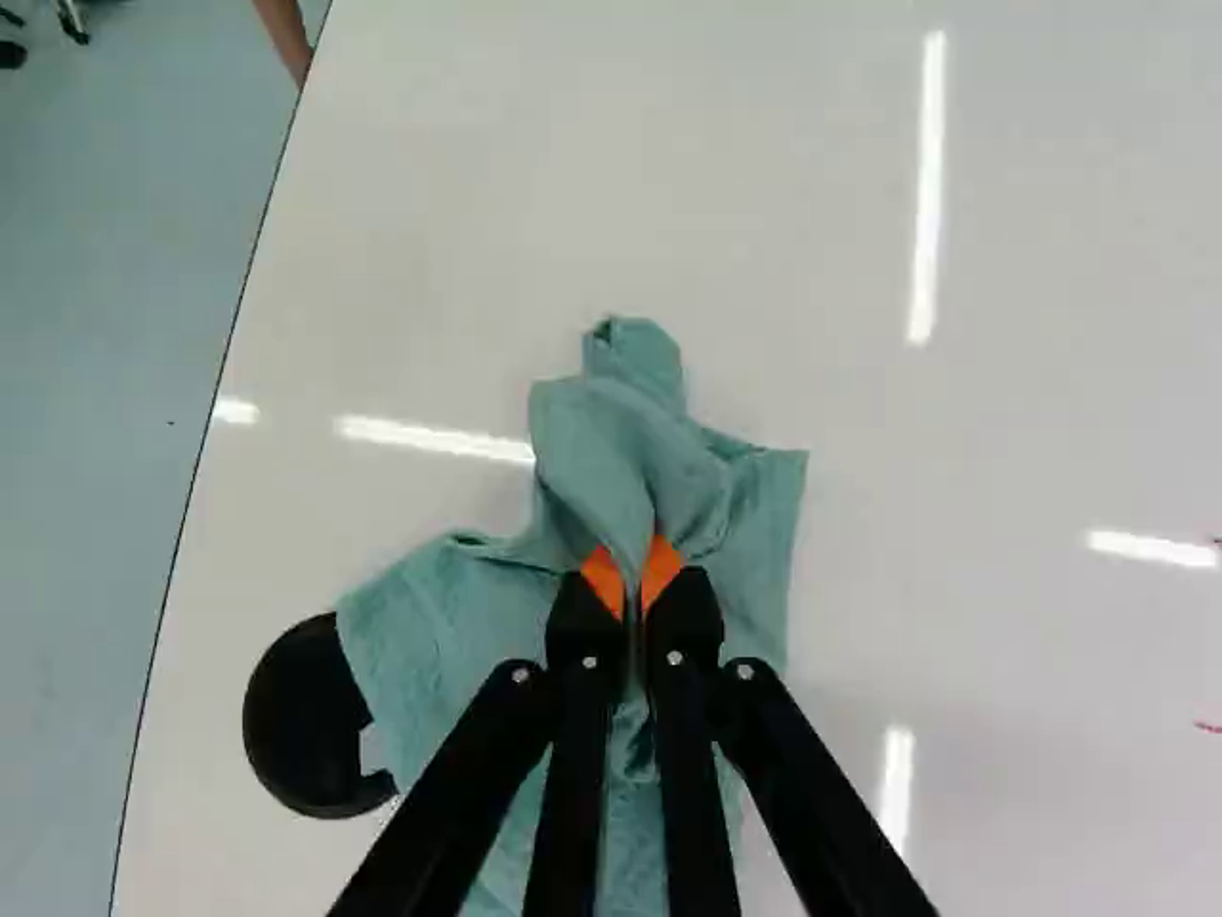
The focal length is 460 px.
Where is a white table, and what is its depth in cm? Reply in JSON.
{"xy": [764, 174], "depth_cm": 24.6}
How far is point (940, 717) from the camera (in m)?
0.197
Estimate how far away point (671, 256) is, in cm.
23.7
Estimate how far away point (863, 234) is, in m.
0.239
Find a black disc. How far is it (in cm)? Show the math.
Position in the image: (298, 715)
Edge pixels: (275, 642), (338, 818)
Span in pixels = sqrt((338 - 275)**2 + (818 - 642)**2) = 187 px
Real span ~ 8.1 cm
Depth = focal length * real span / span in pixels = 460 * 8.1 / 187 = 19.9 cm
